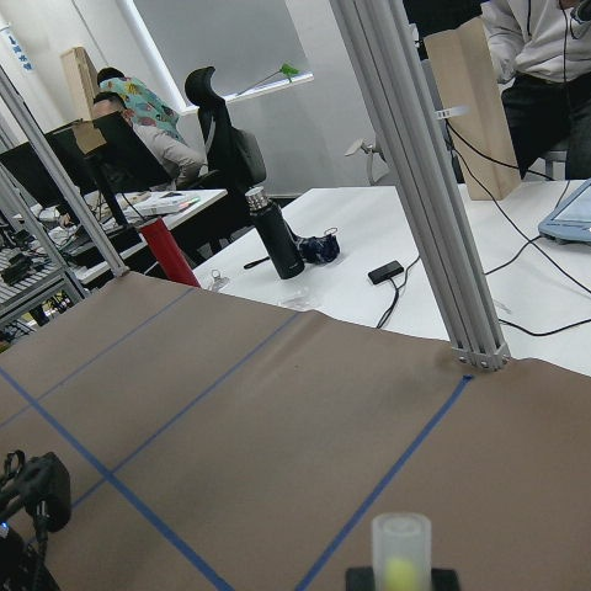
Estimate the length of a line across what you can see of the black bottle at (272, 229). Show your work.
Physical size ≈ 23.1 cm
Opposite edges: (253, 189), (294, 274)
Apparent size = √((294 - 253)² + (274 - 189)²) = 94 px
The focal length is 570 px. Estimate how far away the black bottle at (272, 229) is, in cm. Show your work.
Depth = focal length · physical size / apparent size = 570 · 23.1 / 94 = 140.1 cm
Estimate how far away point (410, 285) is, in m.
1.171
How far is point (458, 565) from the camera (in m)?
0.505
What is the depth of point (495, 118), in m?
1.297
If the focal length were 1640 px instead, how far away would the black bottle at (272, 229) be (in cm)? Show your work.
Depth = focal length · physical size / apparent size = 1640 · 23.1 / 94 = 403.0 cm
